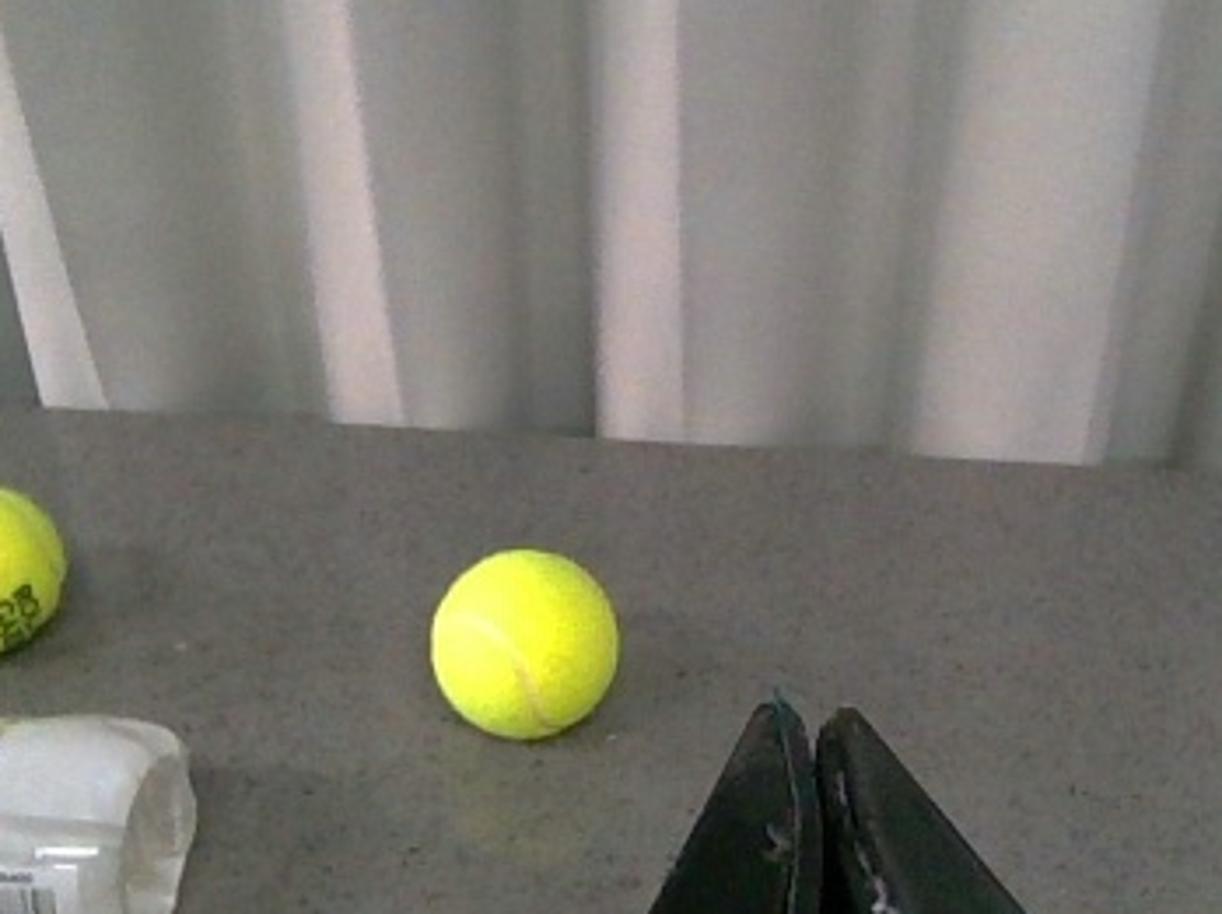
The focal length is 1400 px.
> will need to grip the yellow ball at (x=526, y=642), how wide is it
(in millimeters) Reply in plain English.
The yellow ball at (x=526, y=642) is approximately 67 millimeters in width.
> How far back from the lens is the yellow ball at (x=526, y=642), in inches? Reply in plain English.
In this image, the depth of the yellow ball at (x=526, y=642) is roughly 19.0 inches.
